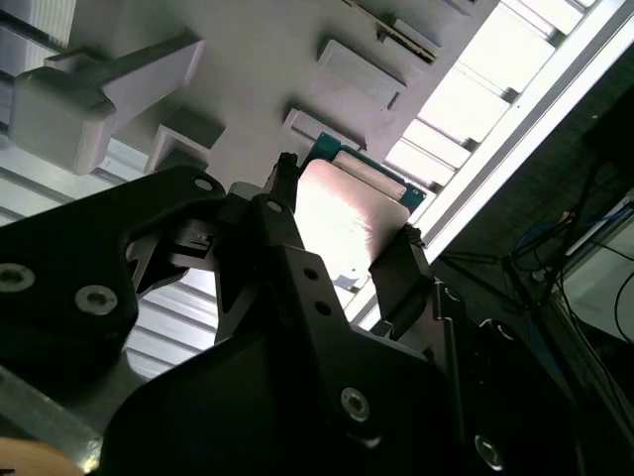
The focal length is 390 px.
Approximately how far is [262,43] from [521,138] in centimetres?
18.9

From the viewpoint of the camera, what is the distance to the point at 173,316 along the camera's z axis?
0.395 meters

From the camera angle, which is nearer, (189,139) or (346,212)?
(346,212)

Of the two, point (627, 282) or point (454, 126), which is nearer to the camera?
point (454, 126)

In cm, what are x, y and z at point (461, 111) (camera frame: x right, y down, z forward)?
(10.0, -8.5, 26.8)

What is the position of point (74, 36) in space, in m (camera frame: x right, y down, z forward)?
(-0.154, -0.128, 0.248)

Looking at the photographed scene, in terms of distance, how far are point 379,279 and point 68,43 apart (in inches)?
9.97

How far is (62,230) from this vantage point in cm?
7.1

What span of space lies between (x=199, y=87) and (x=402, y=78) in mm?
134

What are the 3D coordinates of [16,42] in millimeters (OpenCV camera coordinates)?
(-197, -128, 257)

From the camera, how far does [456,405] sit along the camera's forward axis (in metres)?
0.073

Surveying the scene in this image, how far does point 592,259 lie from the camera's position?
116.7cm

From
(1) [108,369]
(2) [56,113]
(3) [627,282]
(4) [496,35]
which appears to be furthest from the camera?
(3) [627,282]

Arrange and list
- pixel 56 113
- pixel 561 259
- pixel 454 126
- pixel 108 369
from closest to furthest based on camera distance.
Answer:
pixel 108 369 < pixel 56 113 < pixel 454 126 < pixel 561 259

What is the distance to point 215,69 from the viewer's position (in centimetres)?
25.5

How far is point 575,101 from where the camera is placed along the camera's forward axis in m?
0.259

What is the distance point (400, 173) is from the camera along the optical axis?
11.69 inches

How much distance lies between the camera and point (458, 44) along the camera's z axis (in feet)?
0.784

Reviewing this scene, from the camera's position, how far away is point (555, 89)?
25.7 centimetres

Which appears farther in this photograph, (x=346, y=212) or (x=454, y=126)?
(x=454, y=126)

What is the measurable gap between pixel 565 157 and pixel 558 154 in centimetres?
2.3

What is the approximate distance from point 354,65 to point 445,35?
58 millimetres

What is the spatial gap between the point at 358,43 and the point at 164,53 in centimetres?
11.4
